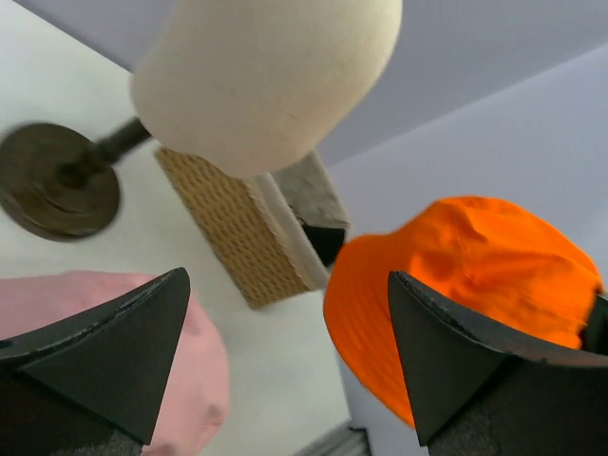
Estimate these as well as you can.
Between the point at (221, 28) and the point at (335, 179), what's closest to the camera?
the point at (221, 28)
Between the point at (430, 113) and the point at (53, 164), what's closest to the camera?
the point at (53, 164)
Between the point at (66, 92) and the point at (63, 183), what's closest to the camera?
the point at (63, 183)
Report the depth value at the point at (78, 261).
0.464 meters
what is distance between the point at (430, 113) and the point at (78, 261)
0.885 meters
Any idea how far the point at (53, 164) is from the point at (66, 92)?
0.145 meters
